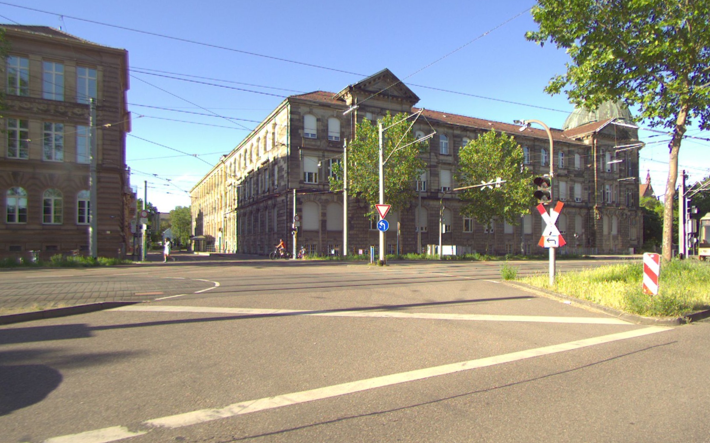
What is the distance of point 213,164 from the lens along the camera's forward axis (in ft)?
257

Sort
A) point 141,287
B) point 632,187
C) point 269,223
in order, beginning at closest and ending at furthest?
1. point 141,287
2. point 269,223
3. point 632,187

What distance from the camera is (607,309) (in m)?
8.56

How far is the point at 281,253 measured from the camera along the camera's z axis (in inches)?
1464

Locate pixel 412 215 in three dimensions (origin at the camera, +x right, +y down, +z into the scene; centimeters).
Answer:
(638, -61, 4751)

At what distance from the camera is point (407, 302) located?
9142 millimetres

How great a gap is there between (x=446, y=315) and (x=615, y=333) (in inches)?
104

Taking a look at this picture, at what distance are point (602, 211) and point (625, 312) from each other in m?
64.5

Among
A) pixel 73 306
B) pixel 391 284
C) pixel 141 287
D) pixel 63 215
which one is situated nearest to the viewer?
pixel 73 306

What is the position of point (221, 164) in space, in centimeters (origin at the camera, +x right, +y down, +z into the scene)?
(-2291, -944, 7265)

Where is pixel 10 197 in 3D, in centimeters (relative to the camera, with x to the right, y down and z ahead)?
(-2566, -172, 3119)

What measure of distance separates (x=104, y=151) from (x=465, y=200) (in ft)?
127

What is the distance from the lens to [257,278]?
44.1 ft

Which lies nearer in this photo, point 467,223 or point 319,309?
point 319,309

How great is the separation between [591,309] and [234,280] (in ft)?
30.5

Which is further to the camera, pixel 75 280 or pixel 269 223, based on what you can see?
pixel 269 223

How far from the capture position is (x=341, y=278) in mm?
13526

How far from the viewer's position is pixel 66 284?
37.5ft

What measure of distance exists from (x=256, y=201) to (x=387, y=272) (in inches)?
1529

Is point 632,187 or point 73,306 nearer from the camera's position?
point 73,306

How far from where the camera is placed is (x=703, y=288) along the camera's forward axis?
10.6 m

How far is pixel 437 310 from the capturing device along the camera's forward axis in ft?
27.1

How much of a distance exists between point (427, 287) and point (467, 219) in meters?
43.3
